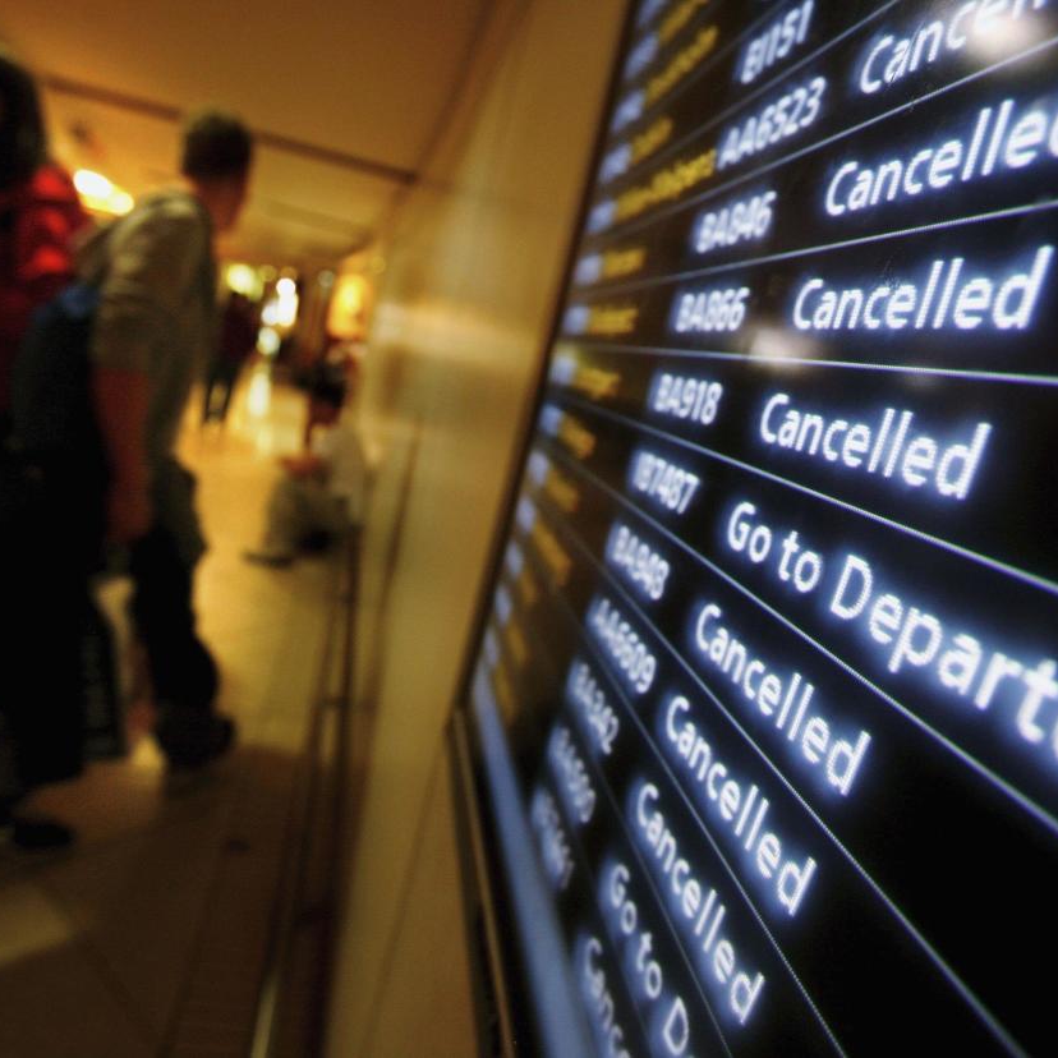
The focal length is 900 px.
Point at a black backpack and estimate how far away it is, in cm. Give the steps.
Pixel: (58, 386)
Edges: (53, 468), (65, 286)
Span in the image = √((65 - 53)² + (468 - 286)²) = 182 px
Physical span ≈ 38.5 cm
Distance from the camera = focal length × physical span / span in the image = 900 × 38.5 / 182 = 190.4 cm
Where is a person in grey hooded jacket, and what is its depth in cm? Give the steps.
Pixel: (151, 415)
Edges: (170, 777), (194, 116)
Span in the image = √((194 - 170)² + (777 - 116)²) = 661 px
Physical span ≈ 152.8 cm
Distance from the camera = focal length × physical span / span in the image = 900 × 152.8 / 661 = 208.0 cm
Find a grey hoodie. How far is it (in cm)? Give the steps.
Pixel: (157, 330)
Edges: (148, 197), (185, 559)
Span in the image = √((185 - 148)² + (559 - 197)²) = 364 px
Physical span ≈ 79.1 cm
Distance from the camera = focal length × physical span / span in the image = 900 × 79.1 / 364 = 195.6 cm
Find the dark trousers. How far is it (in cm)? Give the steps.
Pixel: (83, 644)
Edges: (10, 809), (90, 492)
Span in the image = √((90 - 10)² + (809 - 492)²) = 327 px
Physical span ≈ 75.3 cm
Distance from the camera = focal length × physical span / span in the image = 900 × 75.3 / 327 = 207.2 cm
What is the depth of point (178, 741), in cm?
249.4
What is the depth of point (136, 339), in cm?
187.1
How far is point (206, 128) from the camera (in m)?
2.13
